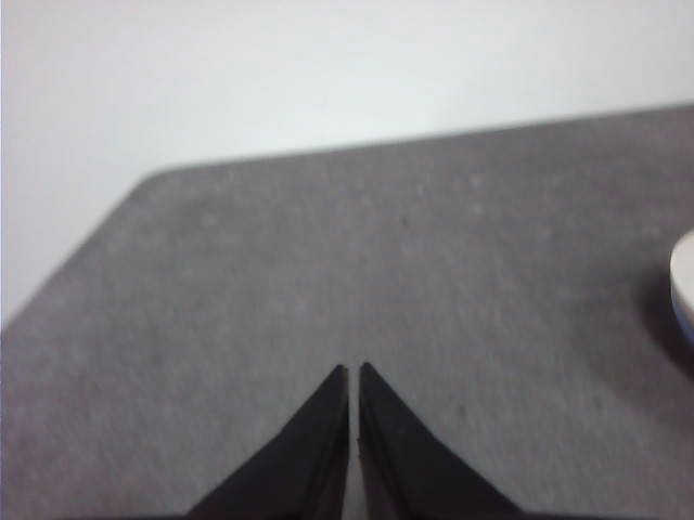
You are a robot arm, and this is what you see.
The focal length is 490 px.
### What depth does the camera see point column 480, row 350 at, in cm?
Roughly 32 cm

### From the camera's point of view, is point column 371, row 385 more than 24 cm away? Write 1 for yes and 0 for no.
0

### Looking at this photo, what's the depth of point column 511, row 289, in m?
Roughly 0.37 m

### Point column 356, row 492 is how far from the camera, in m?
Roughly 0.24 m

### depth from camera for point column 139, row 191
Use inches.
Roughly 26 in

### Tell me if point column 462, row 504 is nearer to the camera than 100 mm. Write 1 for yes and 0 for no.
1

